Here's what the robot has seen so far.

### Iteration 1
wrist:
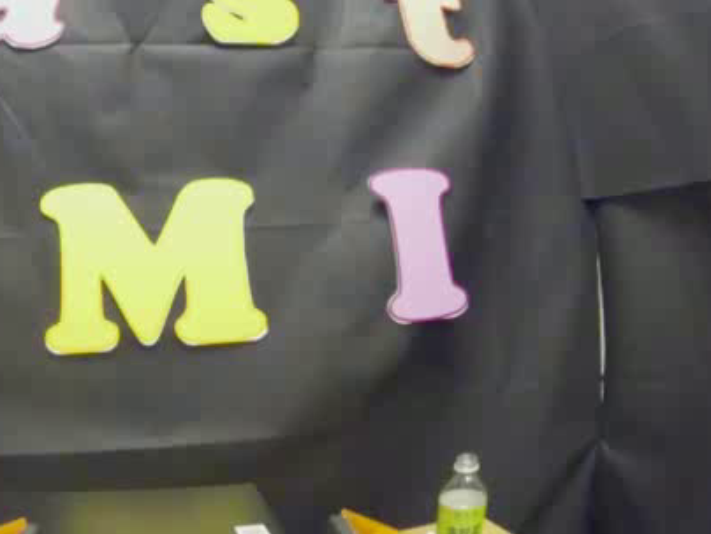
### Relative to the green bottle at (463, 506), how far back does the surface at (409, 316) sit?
34.8cm

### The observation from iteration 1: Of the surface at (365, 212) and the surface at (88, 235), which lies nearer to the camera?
The surface at (88, 235)


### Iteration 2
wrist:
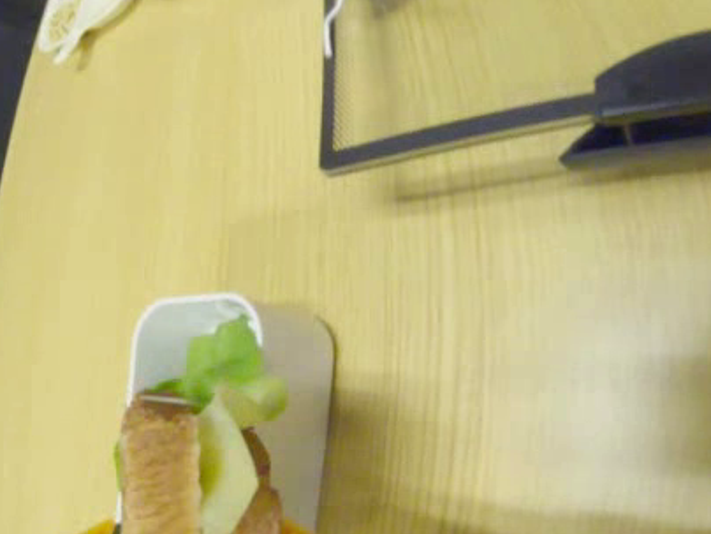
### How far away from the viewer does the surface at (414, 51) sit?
22.6cm

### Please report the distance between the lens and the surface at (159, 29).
34.7cm

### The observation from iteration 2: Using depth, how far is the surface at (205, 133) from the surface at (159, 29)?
13.3cm


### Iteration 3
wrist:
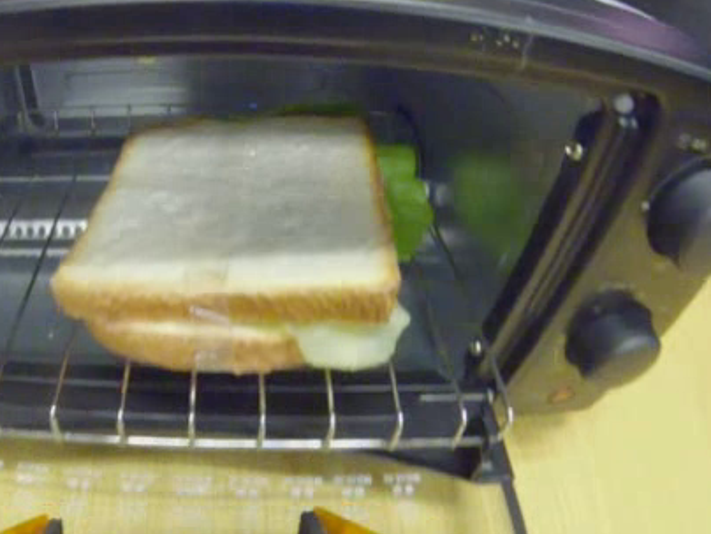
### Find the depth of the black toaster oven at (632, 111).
13.1cm

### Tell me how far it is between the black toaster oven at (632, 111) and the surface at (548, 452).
19.4cm

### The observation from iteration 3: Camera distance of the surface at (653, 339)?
18.3cm

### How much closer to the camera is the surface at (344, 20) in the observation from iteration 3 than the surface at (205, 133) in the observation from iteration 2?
18.9cm

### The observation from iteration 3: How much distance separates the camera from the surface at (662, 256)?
16.8cm

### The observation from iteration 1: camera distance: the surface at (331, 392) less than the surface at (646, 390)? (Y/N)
Y

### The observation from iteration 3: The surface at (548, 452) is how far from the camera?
25.7cm

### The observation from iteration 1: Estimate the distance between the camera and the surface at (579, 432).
109.9cm

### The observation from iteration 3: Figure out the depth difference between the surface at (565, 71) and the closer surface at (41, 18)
3.0cm

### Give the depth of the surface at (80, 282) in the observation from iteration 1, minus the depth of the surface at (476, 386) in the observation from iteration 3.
55.8cm

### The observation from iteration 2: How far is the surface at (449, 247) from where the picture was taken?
19.9cm

